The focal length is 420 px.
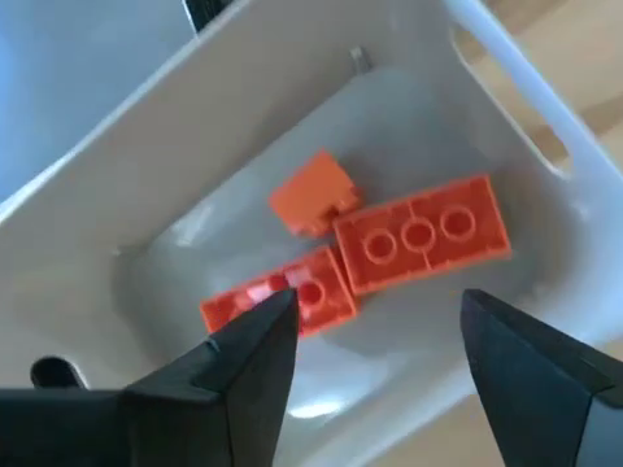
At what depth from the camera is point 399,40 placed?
0.560 ft

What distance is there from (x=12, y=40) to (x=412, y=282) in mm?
1423

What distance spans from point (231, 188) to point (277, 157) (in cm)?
2.8

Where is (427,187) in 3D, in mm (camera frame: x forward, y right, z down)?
(187, 53, -21)

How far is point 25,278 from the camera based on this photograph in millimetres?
175

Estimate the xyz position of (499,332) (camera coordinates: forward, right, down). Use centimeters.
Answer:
(8.3, 3.8, 2.0)

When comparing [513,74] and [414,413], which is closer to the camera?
[513,74]

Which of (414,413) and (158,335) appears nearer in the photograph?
(414,413)

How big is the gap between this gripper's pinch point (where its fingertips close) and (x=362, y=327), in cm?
9.0

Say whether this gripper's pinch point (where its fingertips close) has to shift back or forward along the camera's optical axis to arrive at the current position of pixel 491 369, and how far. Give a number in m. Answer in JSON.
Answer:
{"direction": "back", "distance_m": 0.022}

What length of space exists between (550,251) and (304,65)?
0.130 m

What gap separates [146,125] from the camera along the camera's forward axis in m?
0.151

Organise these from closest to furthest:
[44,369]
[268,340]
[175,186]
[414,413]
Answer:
1. [268,340]
2. [414,413]
3. [44,369]
4. [175,186]

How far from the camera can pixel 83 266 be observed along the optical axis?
0.667ft

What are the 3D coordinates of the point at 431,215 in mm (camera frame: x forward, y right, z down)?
(165, 48, -7)

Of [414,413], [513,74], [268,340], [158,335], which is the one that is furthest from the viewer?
[158,335]

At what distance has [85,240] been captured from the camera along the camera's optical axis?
0.193 metres

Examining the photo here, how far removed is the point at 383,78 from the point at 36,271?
0.556 ft

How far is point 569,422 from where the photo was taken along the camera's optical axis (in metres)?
0.062

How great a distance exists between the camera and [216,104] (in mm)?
162

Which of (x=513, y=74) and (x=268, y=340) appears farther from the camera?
(x=513, y=74)

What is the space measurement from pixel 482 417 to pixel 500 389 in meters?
0.116

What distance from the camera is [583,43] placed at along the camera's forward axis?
171 millimetres

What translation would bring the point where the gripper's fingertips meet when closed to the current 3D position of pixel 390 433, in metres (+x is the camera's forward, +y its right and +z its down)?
(0.032, 0.007, 0.048)

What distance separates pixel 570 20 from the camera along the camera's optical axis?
173 millimetres

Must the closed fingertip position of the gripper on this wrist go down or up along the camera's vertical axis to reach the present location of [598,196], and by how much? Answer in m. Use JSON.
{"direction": "up", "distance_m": 0.031}

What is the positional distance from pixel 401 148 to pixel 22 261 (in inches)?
6.36
